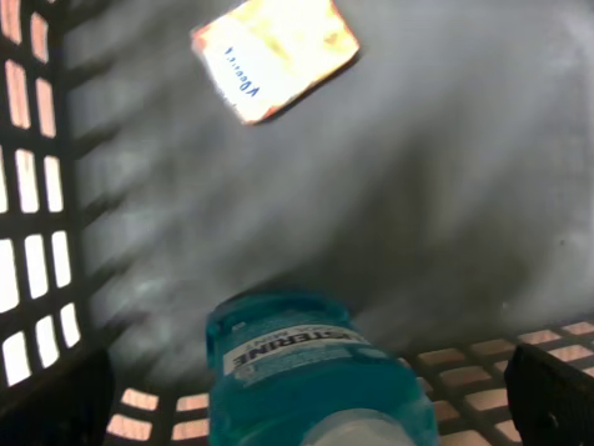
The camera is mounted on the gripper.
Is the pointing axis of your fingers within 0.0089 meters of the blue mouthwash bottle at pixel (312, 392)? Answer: No
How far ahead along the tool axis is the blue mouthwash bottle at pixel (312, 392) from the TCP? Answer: 1.0 centimeters
